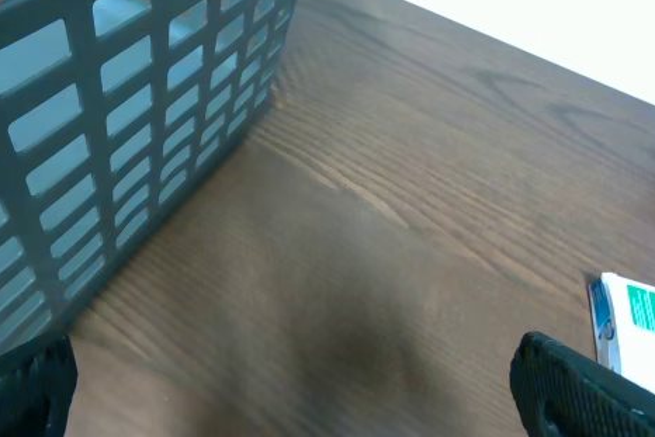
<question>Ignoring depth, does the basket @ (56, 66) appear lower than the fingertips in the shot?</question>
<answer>No.</answer>
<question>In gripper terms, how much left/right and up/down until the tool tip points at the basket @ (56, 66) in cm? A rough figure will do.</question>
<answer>Left: 7 cm, up: 5 cm.</answer>
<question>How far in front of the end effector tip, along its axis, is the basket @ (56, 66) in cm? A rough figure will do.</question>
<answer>About 6 cm.</answer>
